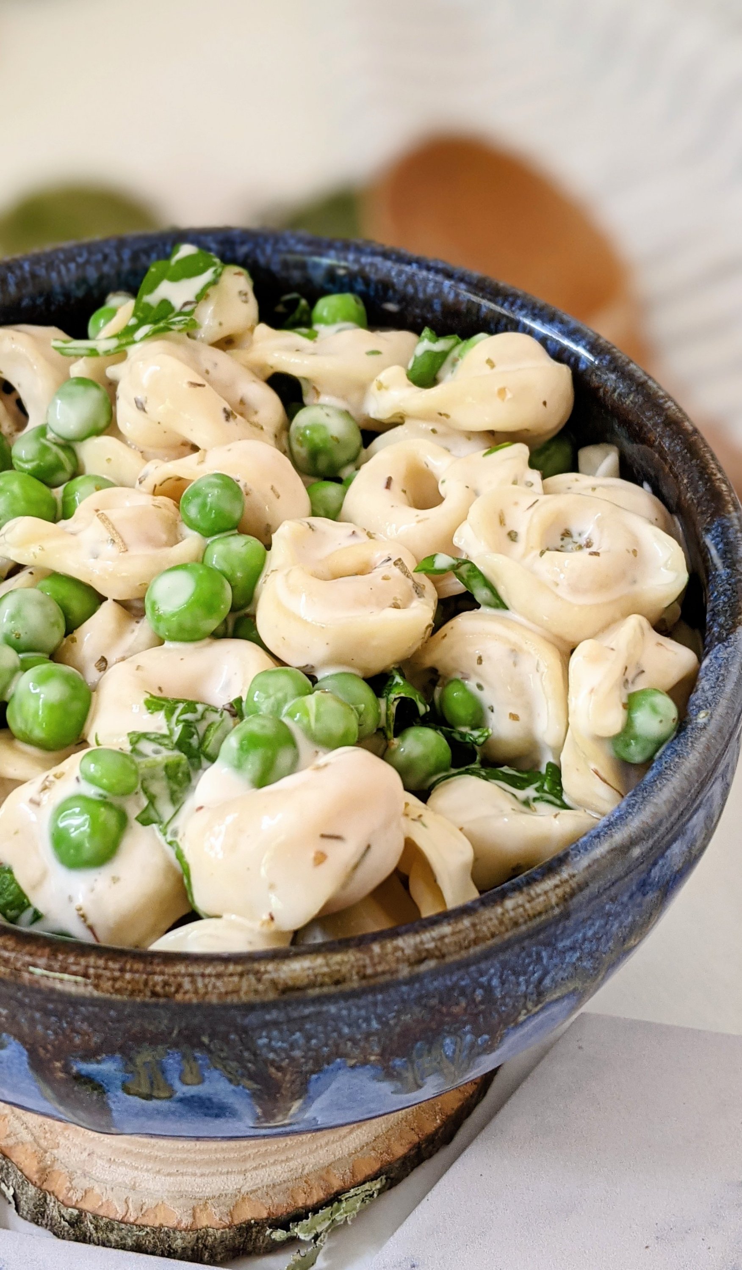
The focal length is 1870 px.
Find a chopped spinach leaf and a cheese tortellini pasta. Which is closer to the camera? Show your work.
Chopped spinach leaf: pixel (158, 302), depth: about 23.7 cm
Cheese tortellini pasta: pixel (572, 560), depth: about 20.6 cm
Depths: 20.6 < 23.7
Closer to the camera: cheese tortellini pasta
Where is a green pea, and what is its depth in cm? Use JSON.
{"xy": [187, 602], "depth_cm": 20.1}
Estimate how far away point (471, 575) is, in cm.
21.2
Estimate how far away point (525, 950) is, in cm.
17.7
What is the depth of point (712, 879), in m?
0.262
